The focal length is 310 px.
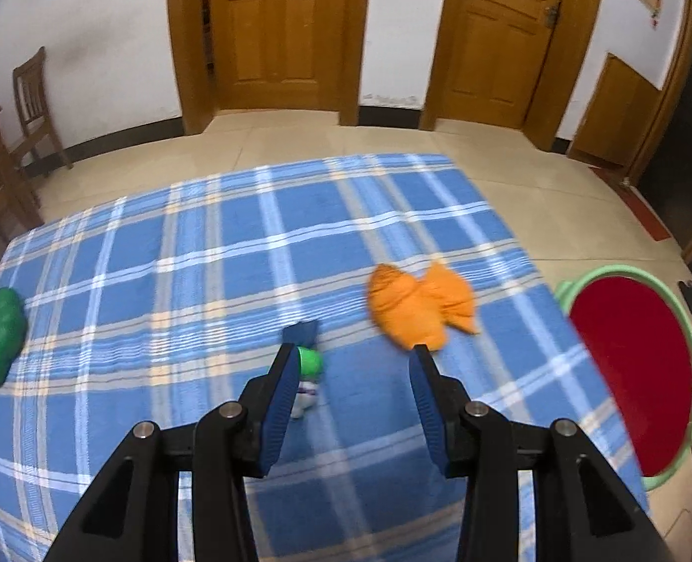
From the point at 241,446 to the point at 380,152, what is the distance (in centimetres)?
146.4

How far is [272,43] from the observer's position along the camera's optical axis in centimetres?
130.8

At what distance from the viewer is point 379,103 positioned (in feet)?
4.702

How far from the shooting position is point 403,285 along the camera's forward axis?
0.164m

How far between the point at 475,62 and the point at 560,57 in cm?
61.5

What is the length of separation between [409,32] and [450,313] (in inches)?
60.91

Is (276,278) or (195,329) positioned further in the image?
(276,278)

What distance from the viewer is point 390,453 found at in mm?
133

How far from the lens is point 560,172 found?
1474 millimetres

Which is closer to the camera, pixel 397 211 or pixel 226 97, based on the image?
pixel 397 211

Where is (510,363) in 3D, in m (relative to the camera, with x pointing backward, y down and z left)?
(-0.162, 0.051, -0.099)

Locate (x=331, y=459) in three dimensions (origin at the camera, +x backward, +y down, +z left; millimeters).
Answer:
(-131, 86, 8)

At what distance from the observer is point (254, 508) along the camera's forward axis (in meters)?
0.112

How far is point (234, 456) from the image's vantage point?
0.064 metres

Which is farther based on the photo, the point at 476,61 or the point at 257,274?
the point at 476,61

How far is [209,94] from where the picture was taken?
4.828ft

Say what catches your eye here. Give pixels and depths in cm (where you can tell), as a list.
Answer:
- crumpled orange wrapper [420,304]: 15.8 cm
- blue plaid tablecloth [202,262]: 20.0 cm
- small green-capped bottle [307,373]

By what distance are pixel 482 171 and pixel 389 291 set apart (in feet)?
4.779
